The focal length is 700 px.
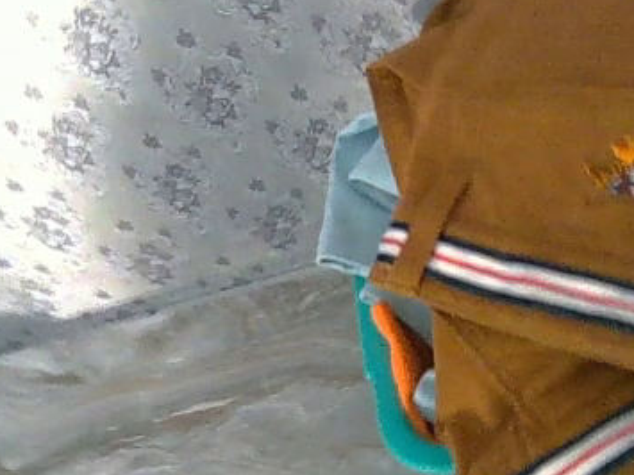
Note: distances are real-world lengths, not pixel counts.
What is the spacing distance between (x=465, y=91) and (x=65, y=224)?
379mm

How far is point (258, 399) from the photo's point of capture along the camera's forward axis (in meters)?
0.508

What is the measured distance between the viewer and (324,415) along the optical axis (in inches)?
18.86

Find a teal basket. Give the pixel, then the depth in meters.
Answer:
(397, 404), 0.343 meters

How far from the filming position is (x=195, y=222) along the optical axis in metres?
0.575

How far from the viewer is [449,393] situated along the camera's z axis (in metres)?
0.292

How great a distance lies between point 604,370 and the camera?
9.62 inches

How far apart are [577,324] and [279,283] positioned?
1.232ft

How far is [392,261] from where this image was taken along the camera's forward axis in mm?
281

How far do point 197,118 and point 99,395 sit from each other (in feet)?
0.775

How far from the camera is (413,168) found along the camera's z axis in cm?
30.1

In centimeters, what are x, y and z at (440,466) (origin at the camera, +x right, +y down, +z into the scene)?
(5.7, 10.6, 31.4)

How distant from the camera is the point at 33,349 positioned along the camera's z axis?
2.062 feet

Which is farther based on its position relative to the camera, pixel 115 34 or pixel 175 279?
pixel 175 279

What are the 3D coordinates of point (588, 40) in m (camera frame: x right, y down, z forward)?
(0.113, -0.082, 0.291)

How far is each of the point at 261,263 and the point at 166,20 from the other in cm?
22.3

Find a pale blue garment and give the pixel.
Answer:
(349, 216)

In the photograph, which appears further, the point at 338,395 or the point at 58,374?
the point at 58,374

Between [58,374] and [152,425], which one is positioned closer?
[152,425]
